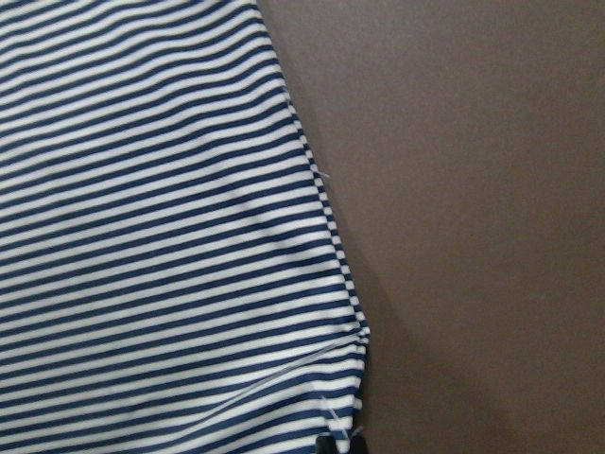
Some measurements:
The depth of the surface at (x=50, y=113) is 0.198 m.
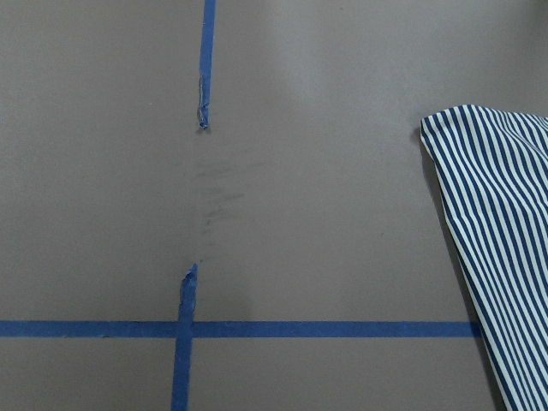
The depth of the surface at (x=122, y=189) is 0.285 m.
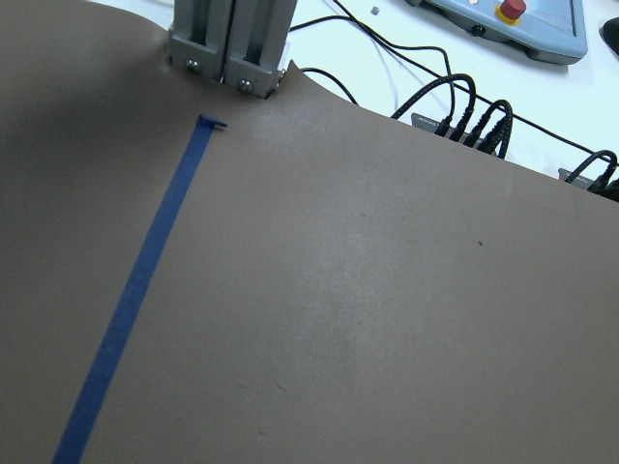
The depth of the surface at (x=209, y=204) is 0.245 m.
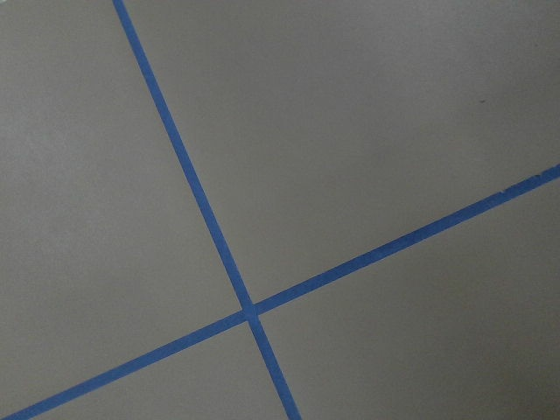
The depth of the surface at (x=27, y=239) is 0.388 m.
